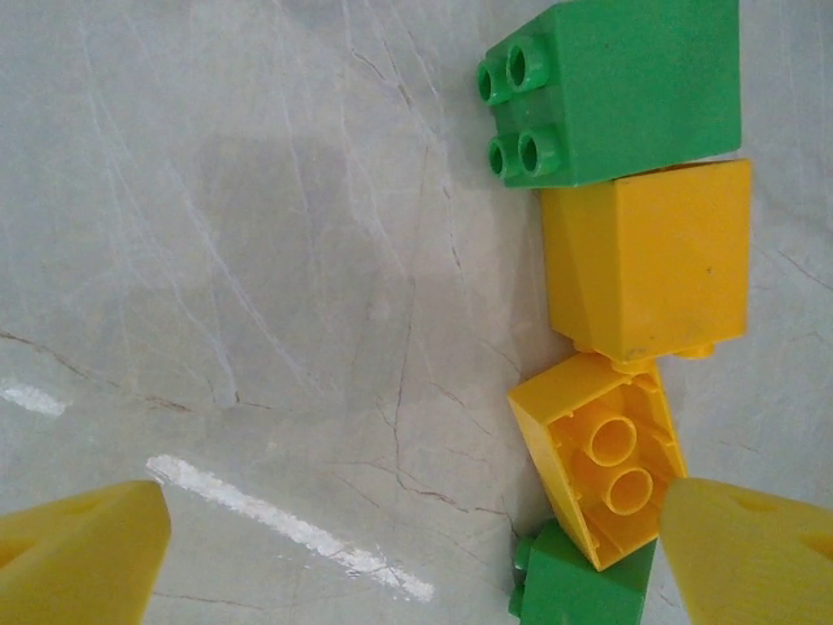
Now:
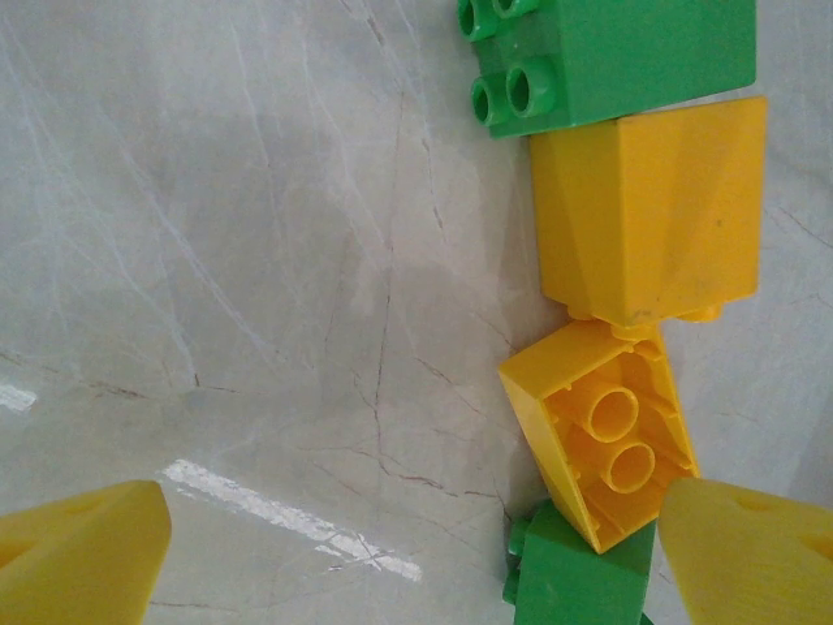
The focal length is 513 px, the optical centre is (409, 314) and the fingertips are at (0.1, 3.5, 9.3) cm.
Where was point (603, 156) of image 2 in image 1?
[603, 209]
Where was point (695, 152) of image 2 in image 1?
[685, 208]
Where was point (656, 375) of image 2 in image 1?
[654, 406]
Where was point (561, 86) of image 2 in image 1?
[565, 151]
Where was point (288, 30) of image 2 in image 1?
[329, 95]
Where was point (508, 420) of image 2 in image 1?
[517, 443]
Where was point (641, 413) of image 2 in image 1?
[639, 440]
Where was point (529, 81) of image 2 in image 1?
[537, 147]
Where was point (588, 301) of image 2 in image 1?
[590, 337]
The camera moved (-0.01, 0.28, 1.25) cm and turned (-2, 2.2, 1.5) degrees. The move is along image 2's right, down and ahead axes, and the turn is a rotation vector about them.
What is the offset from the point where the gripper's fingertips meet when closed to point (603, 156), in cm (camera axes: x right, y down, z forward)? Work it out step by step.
Same point in image 1: (603, 209)
Lens distortion: small
Without the rotation = (603, 209) rotated by (2, -2.2, -1.5) degrees = (579, 187)
Parallax in y = 187 − 156 = 31 px
Pixels from centre = 187 − 314 = -127 px
Depth = (focal length × move down − pixels from centre × move ahead) / parallax = (513 × 0.28 − (-127) × 1.25) / 31 = (143.64 − (-158.75)) / 31 = 302.39 / 31 = 9.8 cm
Right of the camera = (x − centre x) × depth / focal length = (603 − 409) × 9.8 / 513 = 3.7 cm
Down from the camera = (y − centre y) × depth / focal length = (156 − 314) × 9.8 / 513 = -3.0 cm
Offset = (right, down, depth) − fingertips = (3.7, -3.0, 9.8) − (0.1, 3.5, 9.3) = (3.6, -6.5, 0.5) cm
Is that point where the fingertips would close? no
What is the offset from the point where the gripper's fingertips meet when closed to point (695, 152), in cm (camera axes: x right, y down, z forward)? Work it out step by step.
Same point in image 1: (685, 208)
Lens distortion: small
Without the rotation = (685, 208) rotated by (2, -2.2, -1.5) degrees = (659, 185)
Parallax in x = 659 − 695 = -36 px
Pixels from centre = 659 − 409 = 250 px
Depth = (focal length × move right − pixels from centre × move ahead) / parallax = (513 × (-0.01) − 250 × 1.25) / (-36) = (-5.13 − 312.5) / (-36) = -317.63 / (-36) = 8.8 cm
Right of the camera = (x − centre x) × depth / focal length = (695 − 409) × 8.8 / 513 = 4.9 cm
Down from the camera = (y − centre y) × depth / focal length = (152 − 314) × 8.8 / 513 = -2.8 cm
Offset = (right, down, depth) − fingertips = (4.9, -2.8, 8.8) − (0.1, 3.5, 9.3) = (4.8, -6.3, -0.5) cm
Is that point where the fingertips would close? no
